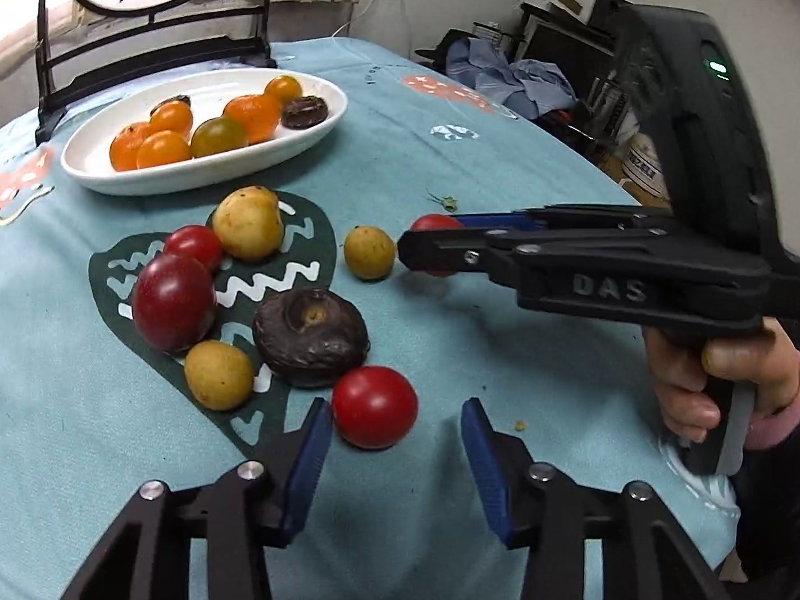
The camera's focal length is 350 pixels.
- Tracing a straight line with your finger from the red tomato located at column 374, row 403 toward the dark red fruit located at column 196, row 240, do you move left or right?
[A] right [B] left
- [B]
- With pixel x growing to the right, is the x of the red tomato located at column 374, row 403 minus the x of the dark red fruit located at column 196, row 240 positive or negative?
[A] positive [B] negative
- [A]
